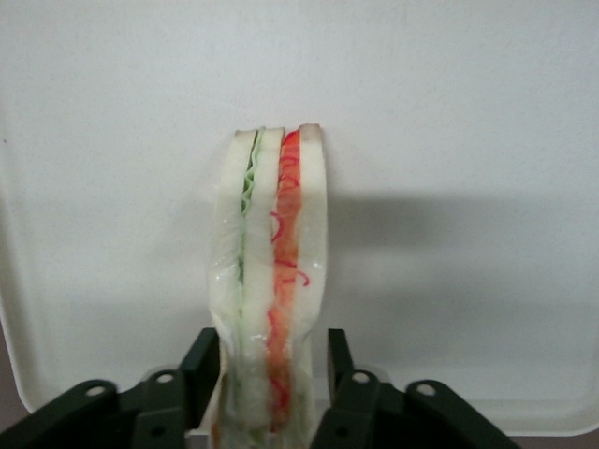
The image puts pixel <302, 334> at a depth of 0.140 m.
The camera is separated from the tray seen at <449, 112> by 0.190 m.
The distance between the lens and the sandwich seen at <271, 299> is 0.140 m.
